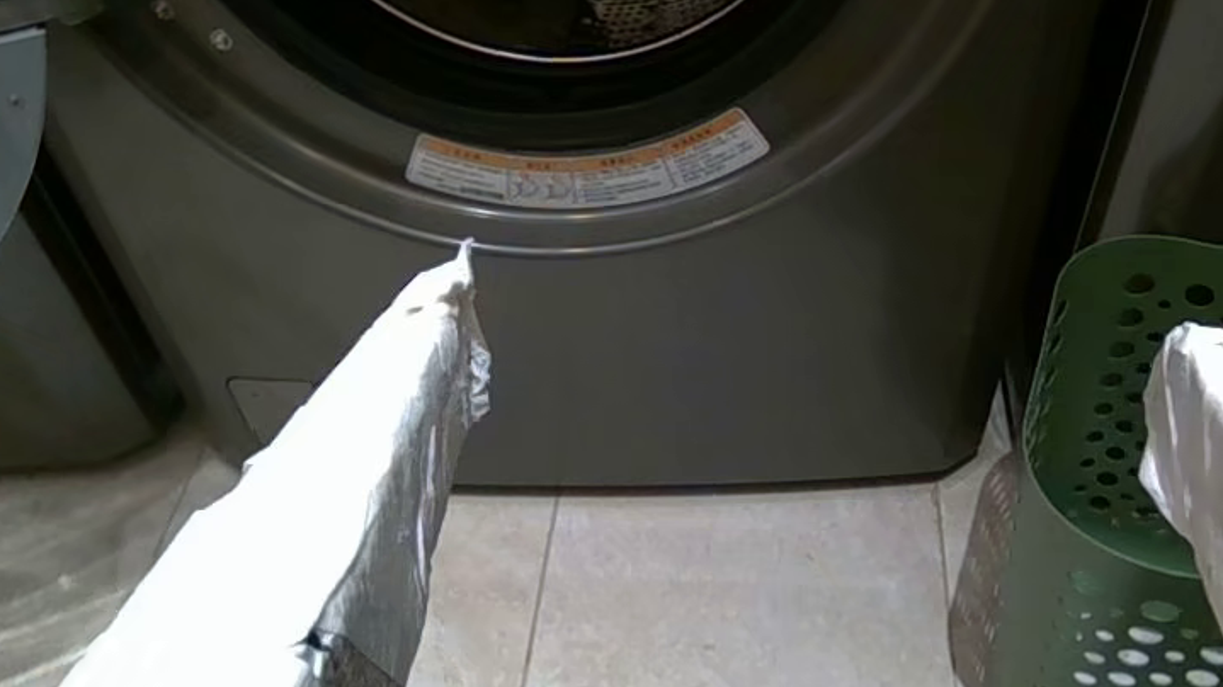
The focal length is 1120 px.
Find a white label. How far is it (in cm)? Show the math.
Pixel: (637, 174)
Endpoints: (407, 179), (767, 150)
Span in pixels = sqrt((767 - 407)^2 + (179 - 150)^2) = 361 px
Physical span: about 24.5 cm
Depth = focal length * physical span / span in pixels = 1120 * 24.5 / 361 = 76.0 cm
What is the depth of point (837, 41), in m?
0.687
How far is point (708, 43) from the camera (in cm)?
74.4
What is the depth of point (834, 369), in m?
0.871
